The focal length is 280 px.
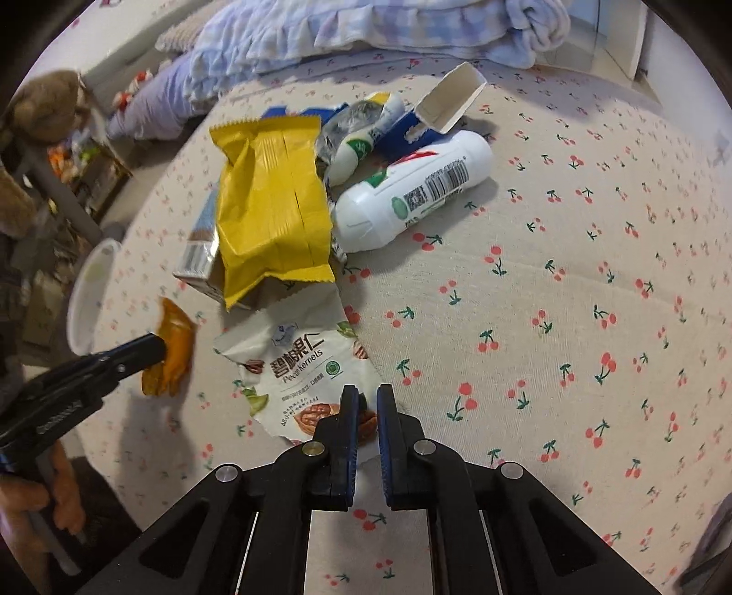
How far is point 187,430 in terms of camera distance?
0.518 feet

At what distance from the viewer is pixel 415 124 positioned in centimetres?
15.3

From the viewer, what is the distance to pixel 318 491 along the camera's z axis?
64mm

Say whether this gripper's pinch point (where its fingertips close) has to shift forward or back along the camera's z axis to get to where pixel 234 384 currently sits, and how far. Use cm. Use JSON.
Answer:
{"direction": "forward", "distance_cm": 3.0}

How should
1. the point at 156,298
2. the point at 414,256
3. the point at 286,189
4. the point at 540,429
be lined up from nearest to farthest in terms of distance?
the point at 540,429 < the point at 286,189 < the point at 414,256 < the point at 156,298

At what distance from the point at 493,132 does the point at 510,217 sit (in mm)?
90

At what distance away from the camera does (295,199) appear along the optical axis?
132mm

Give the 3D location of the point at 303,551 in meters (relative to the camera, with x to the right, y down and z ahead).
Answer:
(-0.014, 0.050, 0.046)

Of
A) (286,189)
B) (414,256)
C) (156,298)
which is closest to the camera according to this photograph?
(286,189)

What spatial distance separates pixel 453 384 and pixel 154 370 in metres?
0.19

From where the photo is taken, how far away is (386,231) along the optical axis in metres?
0.15

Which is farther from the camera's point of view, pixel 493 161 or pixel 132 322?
pixel 132 322

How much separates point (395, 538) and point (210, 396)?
0.14 meters

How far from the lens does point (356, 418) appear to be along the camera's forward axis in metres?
0.10

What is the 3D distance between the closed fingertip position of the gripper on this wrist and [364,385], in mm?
8

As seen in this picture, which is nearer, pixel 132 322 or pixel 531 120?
pixel 531 120

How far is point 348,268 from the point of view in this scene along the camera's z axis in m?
0.16

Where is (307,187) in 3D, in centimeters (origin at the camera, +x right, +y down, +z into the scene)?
(-3.2, -7.0, 13.3)

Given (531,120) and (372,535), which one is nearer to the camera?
(372,535)

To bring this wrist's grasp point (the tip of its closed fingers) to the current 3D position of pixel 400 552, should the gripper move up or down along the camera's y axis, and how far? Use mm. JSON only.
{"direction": "down", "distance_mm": 83}

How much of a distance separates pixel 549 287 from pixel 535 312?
1.8 cm

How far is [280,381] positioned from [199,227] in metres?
0.11

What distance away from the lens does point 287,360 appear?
0.469ft

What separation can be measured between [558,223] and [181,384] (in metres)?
0.28

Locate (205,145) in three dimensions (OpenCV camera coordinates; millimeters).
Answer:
(-214, -232, 271)

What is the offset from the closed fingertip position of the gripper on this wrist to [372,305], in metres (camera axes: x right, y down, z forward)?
(0.001, -0.046, 0.023)

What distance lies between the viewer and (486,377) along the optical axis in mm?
128
